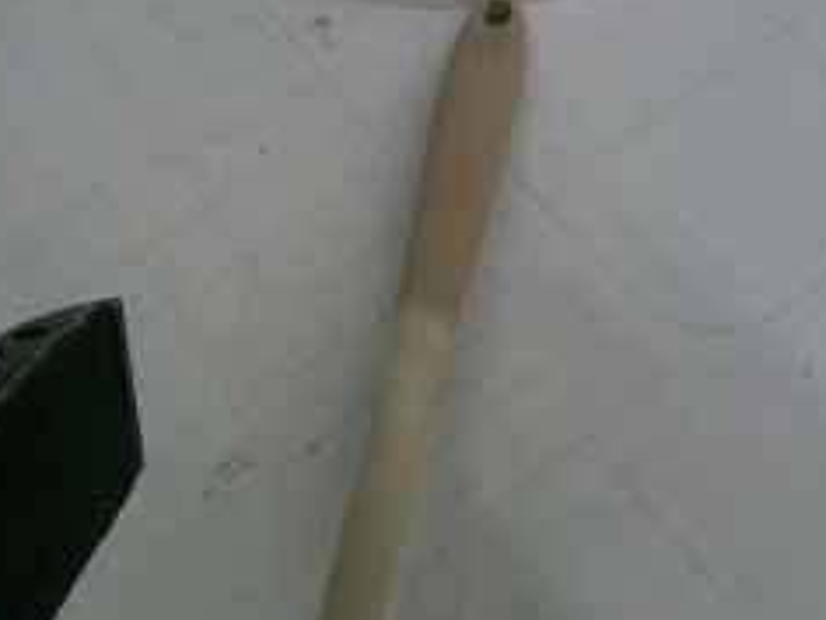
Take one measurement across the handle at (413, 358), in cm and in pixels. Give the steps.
Real size ~ 1.7 cm
Endpoints: (387, 352), (448, 367)
Apparent size = sqrt((448 - 387)**2 + (367 - 352)**2) = 63 px
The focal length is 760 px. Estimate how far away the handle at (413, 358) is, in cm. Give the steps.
Depth = focal length * real size / apparent size = 760 * 1.7 / 63 = 20.5 cm
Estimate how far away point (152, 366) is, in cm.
20.6
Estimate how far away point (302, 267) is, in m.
0.215
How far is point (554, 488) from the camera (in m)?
0.185
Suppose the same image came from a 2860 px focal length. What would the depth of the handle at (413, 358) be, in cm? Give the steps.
Depth = focal length * real size / apparent size = 2860 * 1.7 / 63 = 77.2 cm
